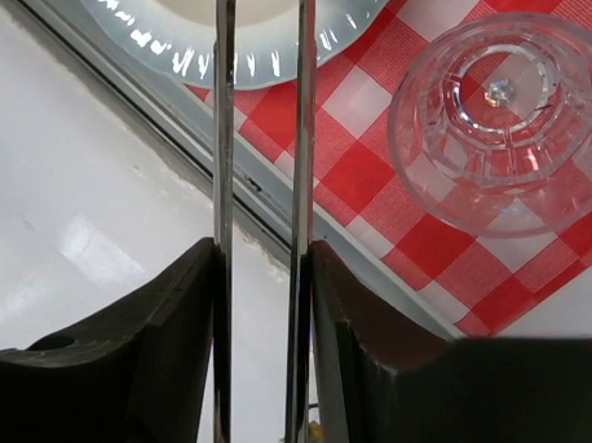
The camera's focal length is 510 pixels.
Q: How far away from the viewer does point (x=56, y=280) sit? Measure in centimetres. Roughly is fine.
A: 44 cm
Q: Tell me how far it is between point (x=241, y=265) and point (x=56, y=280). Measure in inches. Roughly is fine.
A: 7 in
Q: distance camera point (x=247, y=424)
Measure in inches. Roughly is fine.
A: 17 in
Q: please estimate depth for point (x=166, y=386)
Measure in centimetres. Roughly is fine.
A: 9 cm
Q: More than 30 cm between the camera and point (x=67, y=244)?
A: yes
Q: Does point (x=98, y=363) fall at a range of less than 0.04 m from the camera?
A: no
